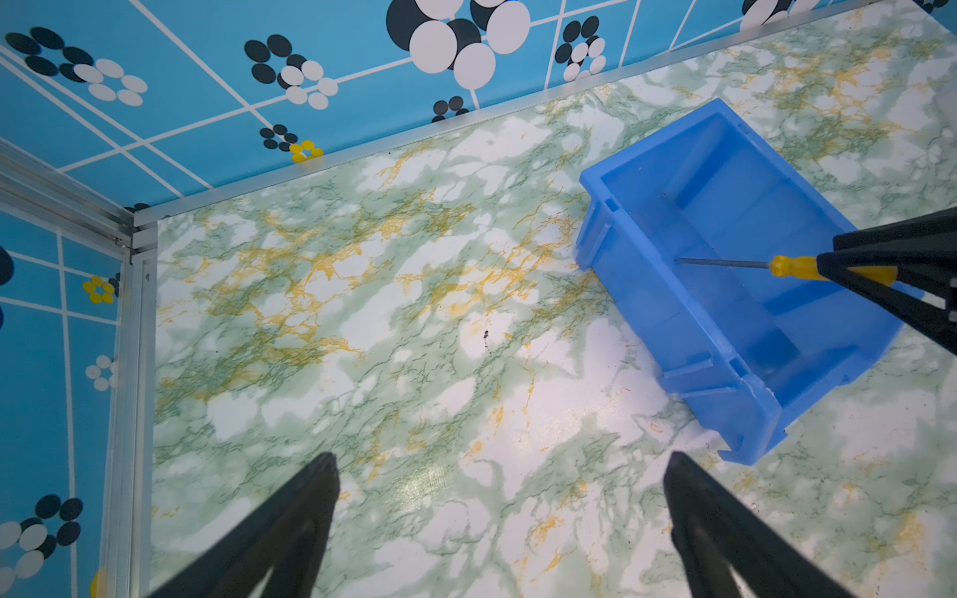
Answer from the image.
Tell me how much farther the gripper must advance to line up with the screwdriver located at (x=785, y=266). Tell me briefly.
Approximately 16.8 cm.
Horizontal alignment with the screwdriver located at (x=785, y=266) requires moving which way, left or right? Tell me briefly.
Confirmed: right.
